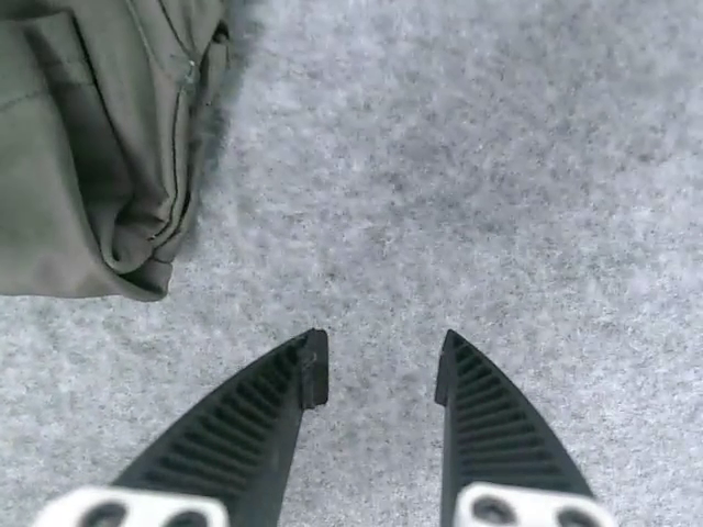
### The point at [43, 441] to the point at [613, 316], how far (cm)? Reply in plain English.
The estimated distance from the point at [613, 316] to the point at [43, 441] is 22 cm.

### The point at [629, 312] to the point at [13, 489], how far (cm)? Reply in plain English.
The estimated distance from the point at [13, 489] to the point at [629, 312] is 24 cm.

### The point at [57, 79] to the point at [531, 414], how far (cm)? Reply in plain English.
The estimated distance from the point at [531, 414] to the point at [57, 79] is 15 cm.

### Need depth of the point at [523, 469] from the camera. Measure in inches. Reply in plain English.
From the lens, the point at [523, 469] is about 3 in away.

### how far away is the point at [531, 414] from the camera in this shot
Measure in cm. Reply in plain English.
Looking through the camera, the point at [531, 414] is about 10 cm away.

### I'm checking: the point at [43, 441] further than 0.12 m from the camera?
Yes.

